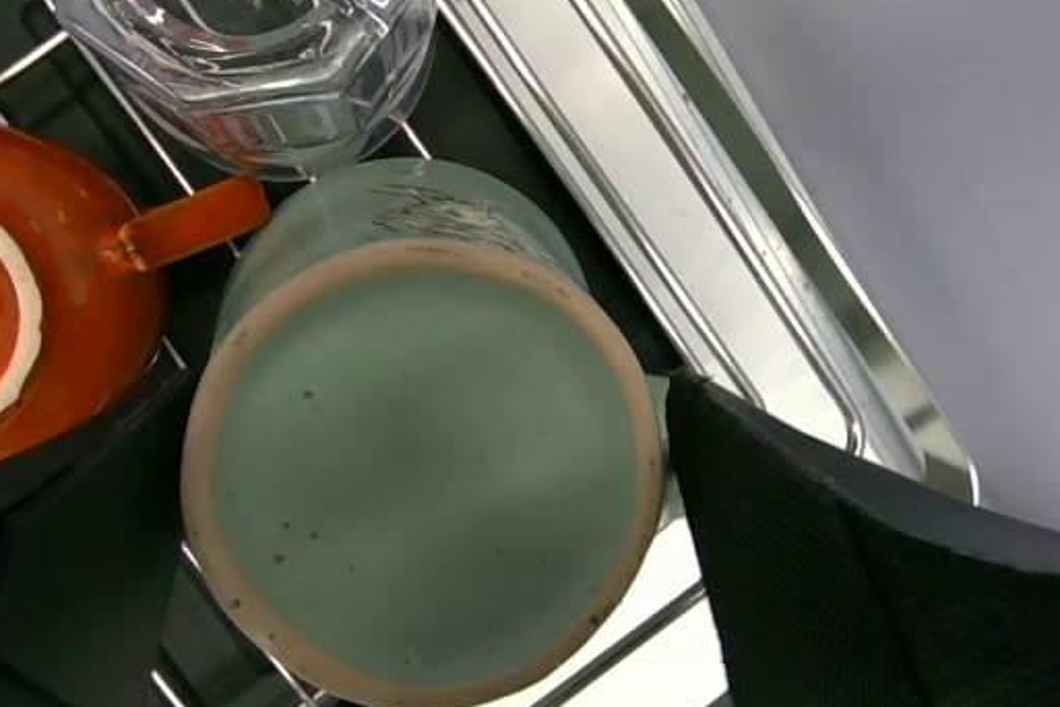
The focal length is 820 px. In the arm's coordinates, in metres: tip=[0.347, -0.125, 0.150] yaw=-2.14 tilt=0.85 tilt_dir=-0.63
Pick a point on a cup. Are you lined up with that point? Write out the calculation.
Cup: at (424, 447)
Where the gripper would land, going straight down: (430, 360)
Error right in the picture: about -0.003 m
Error up in the picture: about -0.009 m
Picture right, in the arm's axes = (cos(yaw), sin(yaw)) = (cos(-2.14), sin(-2.14)) = (-0.539, -0.842)
Picture up, in the arm's axes = (-sin(yaw), cos(yaw)) = (0.842, -0.539)
Move = error right * picture right + error up * picture up = -0.003 * (-0.539, -0.842) + (-0.009) * (0.842, -0.539) = (-0.006, 0.007) m
Goal = tip + move = (0.347, -0.125) + (-0.006, 0.007) = (0.341, -0.118) m
Distance to move = sqrt((-0.006)^2 + 0.007^2) = 0.009 m
Lined up (within 0.02 m)? 0.009 < 0.02, so yes
